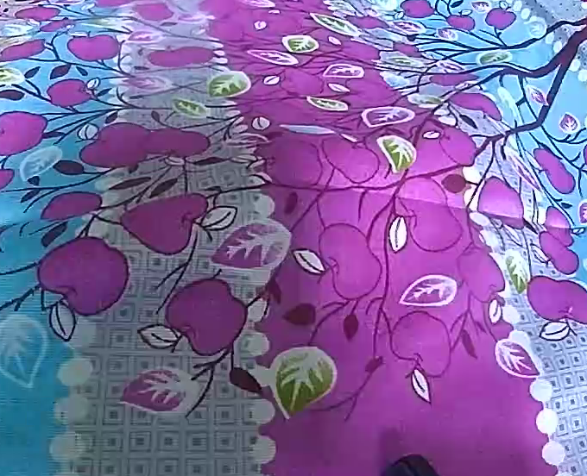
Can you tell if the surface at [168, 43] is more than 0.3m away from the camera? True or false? false
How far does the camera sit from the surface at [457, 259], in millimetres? roughly 155mm
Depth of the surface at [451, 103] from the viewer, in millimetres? roughly 207mm
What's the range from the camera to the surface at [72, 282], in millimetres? roughly 118mm
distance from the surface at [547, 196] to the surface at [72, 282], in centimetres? roughly 17.3cm
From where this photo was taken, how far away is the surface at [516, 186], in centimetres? roughly 18.5cm
